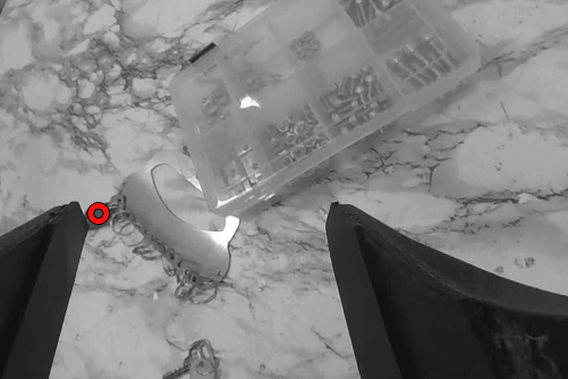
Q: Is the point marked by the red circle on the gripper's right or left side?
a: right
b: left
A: b
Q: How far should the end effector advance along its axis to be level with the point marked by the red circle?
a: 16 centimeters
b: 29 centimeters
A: a
